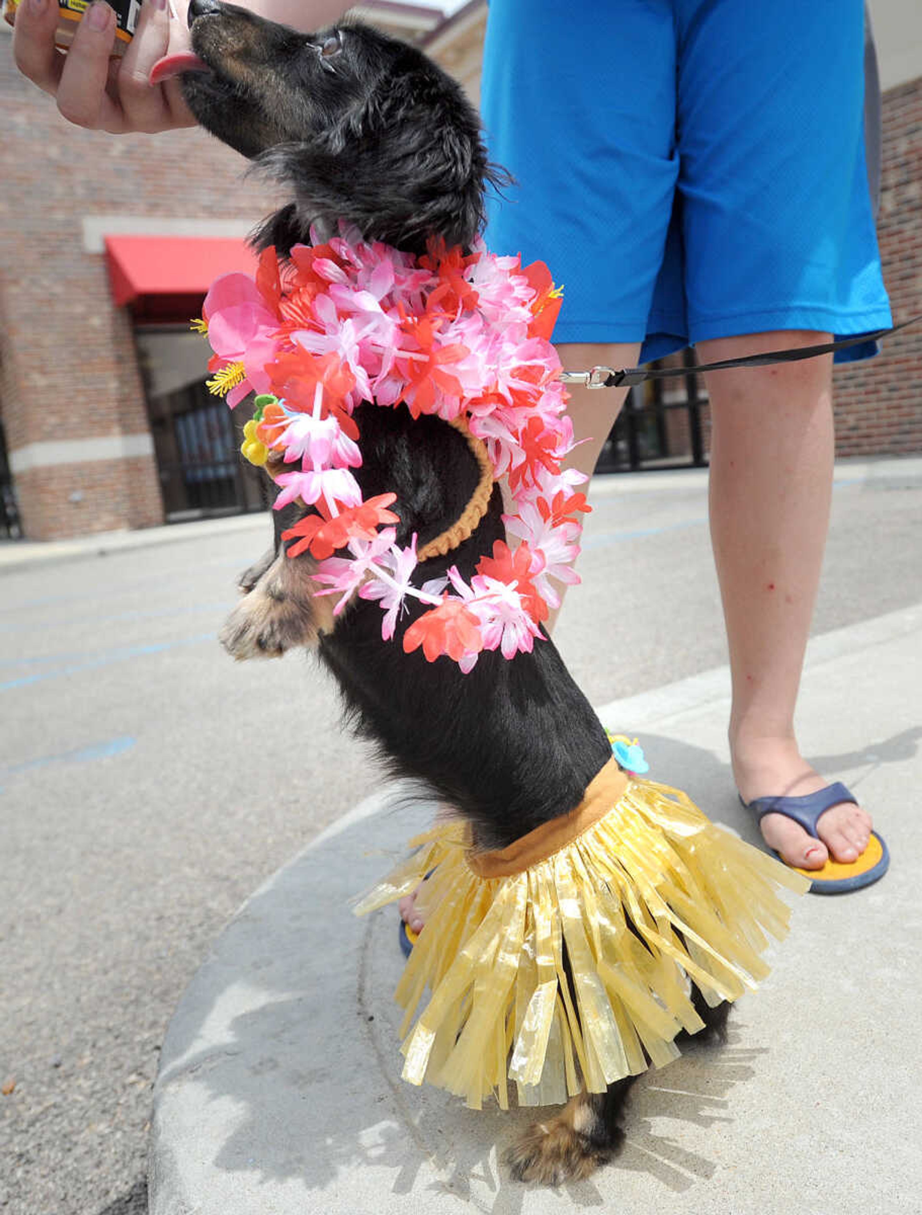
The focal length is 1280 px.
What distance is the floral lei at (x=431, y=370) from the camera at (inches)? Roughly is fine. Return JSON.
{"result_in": 27}
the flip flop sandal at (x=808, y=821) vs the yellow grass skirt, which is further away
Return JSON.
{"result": "flip flop sandal"}
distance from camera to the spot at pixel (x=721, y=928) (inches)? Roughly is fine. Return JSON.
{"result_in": 30}
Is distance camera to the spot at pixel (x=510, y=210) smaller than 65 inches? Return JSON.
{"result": true}
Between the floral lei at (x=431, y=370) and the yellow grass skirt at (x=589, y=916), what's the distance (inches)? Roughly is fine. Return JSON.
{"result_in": 13}
